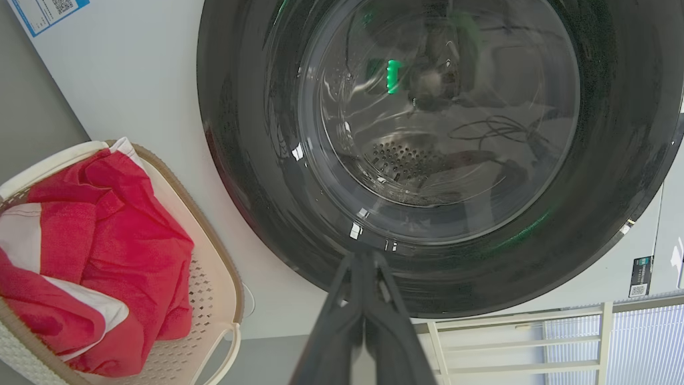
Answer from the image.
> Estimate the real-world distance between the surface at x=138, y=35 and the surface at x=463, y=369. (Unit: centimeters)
The distance separating the surface at x=138, y=35 and the surface at x=463, y=369 is roughly 157.8 cm.
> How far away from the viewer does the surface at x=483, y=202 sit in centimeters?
The surface at x=483, y=202 appears at a camera distance of 35.6 cm.
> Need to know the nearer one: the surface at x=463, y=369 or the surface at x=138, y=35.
For the surface at x=463, y=369 versus the surface at x=138, y=35, closer to the camera is the surface at x=138, y=35.
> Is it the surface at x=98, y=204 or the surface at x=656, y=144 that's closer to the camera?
Checking the surface at x=98, y=204 against the surface at x=656, y=144, the one with less depth is the surface at x=656, y=144.
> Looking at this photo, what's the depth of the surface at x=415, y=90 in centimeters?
The surface at x=415, y=90 appears at a camera distance of 34.1 cm.
